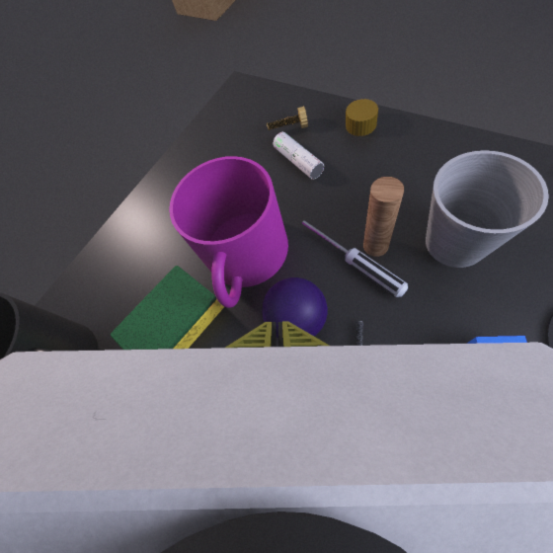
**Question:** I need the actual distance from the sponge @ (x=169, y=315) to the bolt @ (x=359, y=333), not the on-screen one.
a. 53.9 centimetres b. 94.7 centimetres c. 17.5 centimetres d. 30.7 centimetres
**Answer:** c

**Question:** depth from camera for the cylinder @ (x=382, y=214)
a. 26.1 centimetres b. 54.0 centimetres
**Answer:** a

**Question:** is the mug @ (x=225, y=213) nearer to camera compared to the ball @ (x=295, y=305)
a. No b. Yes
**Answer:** a

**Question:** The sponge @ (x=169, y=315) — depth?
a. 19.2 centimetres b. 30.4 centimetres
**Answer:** b

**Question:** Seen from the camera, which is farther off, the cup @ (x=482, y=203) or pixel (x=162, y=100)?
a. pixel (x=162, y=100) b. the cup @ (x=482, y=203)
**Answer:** a

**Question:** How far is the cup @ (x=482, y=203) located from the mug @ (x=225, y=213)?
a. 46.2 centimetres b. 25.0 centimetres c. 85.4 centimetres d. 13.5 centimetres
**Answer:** b

